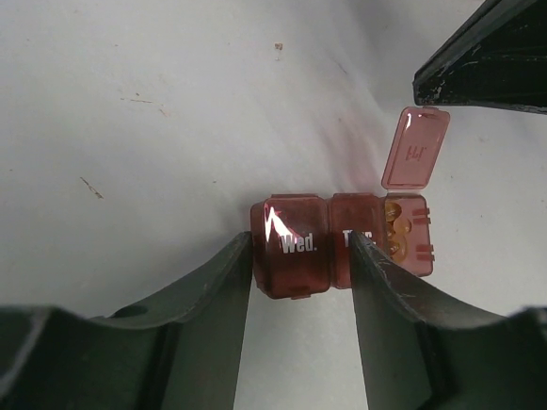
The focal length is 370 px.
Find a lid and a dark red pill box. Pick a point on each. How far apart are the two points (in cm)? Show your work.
Lid: pixel (416, 149), depth: about 16.4 cm
Dark red pill box: pixel (292, 245), depth: about 14.1 cm
Gap in the image plane: about 6.7 cm
Depth gap = 16.4 - 14.1 = 2.3 cm
Total distance = sqrt(gap in the image plane^2 + depth gap^2) = sqrt(6.7^2 + 2.3^2) = 7.1 cm
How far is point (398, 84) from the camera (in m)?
0.212
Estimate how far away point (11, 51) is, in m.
0.128
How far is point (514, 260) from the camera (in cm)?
23.6
